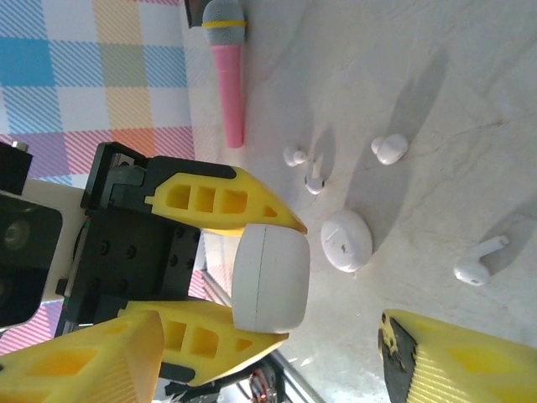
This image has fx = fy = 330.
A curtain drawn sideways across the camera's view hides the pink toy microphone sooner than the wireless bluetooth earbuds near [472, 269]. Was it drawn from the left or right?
left
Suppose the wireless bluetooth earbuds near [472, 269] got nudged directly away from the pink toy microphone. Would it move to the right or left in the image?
right
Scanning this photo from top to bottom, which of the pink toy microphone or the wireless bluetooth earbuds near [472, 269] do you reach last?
the wireless bluetooth earbuds
